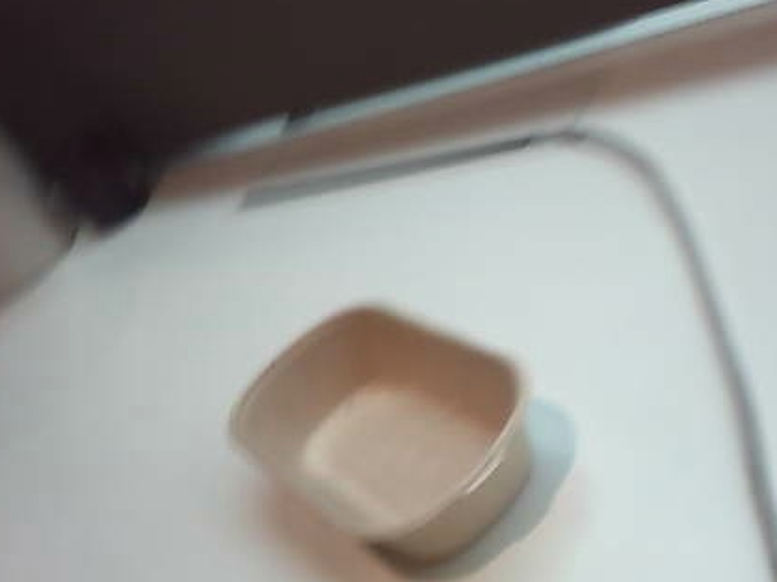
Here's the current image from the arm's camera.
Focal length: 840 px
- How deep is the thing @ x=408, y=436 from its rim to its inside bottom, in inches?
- 1.8 in.
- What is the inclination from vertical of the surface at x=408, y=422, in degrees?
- 88 degrees.
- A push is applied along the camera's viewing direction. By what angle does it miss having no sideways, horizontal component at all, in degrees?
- 61 degrees.
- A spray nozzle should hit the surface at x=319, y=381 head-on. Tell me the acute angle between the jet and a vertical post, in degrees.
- 72 degrees.
